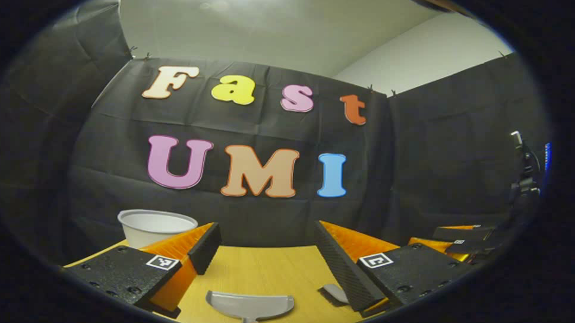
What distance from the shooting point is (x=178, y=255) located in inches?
3.16

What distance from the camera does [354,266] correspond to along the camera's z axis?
0.240 ft

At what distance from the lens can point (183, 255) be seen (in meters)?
0.082

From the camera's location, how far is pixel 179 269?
6.6 centimetres

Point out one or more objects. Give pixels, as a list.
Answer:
- grey dustpan [249,305]

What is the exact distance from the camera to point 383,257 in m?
0.071

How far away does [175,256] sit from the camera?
7.8 cm
